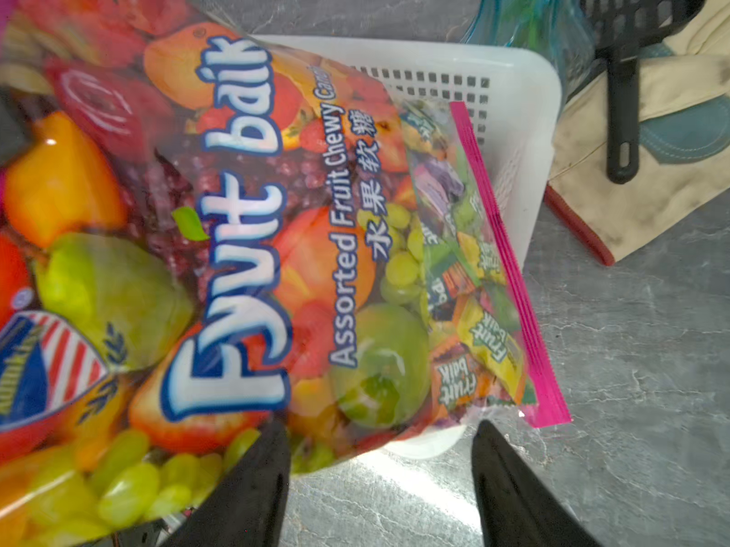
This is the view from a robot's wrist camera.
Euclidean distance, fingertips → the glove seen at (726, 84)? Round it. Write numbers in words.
thirty-seven centimetres

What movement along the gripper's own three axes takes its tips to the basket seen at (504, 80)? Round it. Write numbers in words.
right: eight centimetres, up: ten centimetres and forward: eighteen centimetres

